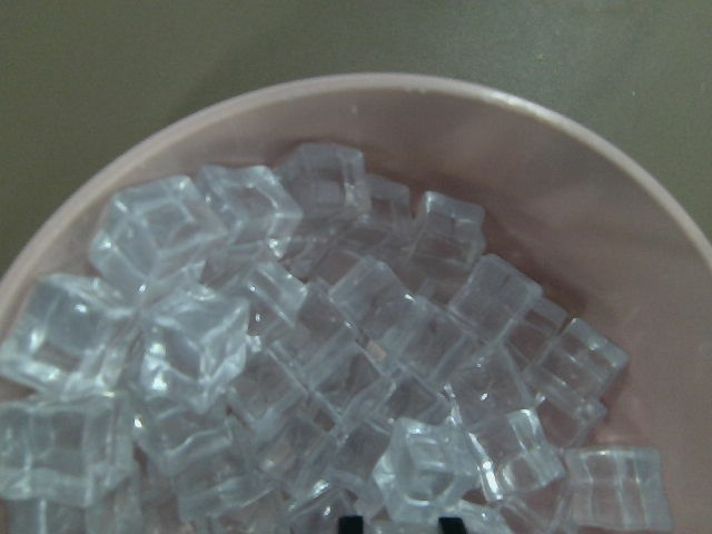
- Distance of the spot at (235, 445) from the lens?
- Looks like 15.6 cm.
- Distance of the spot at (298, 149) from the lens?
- Looks like 15.0 cm.
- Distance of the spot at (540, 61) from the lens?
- Looks like 22.7 cm.
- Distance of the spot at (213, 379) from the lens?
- Looks like 14.2 cm.
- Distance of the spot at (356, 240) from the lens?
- Looks like 16.7 cm.
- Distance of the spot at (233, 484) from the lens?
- Looks like 15.8 cm.
